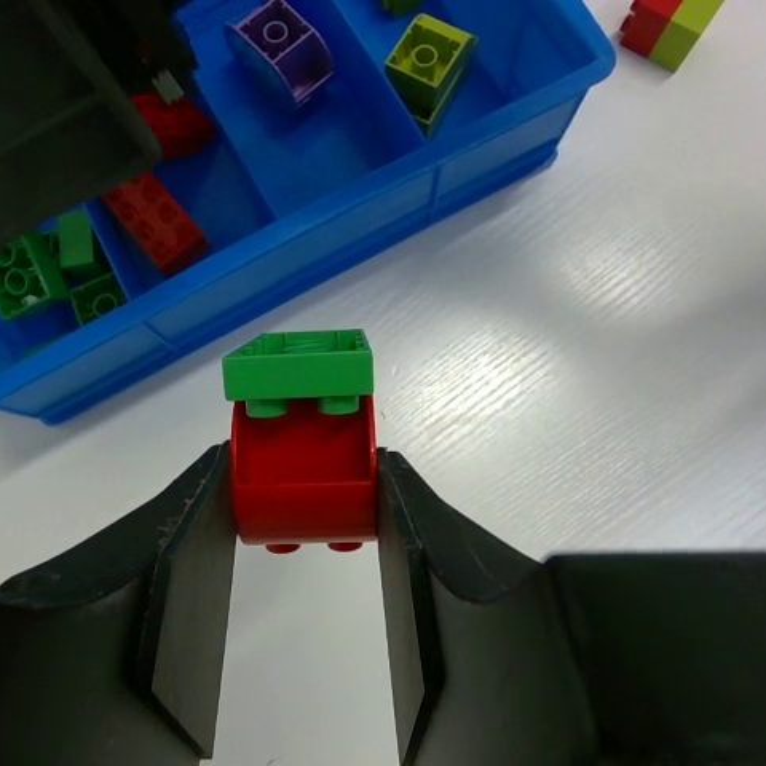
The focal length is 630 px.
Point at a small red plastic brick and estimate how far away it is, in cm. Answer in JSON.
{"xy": [144, 206], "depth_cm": 35.3}
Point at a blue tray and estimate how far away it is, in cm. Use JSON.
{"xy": [304, 214], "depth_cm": 27.8}
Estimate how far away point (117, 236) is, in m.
0.349
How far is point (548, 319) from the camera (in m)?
0.347
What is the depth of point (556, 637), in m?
0.039
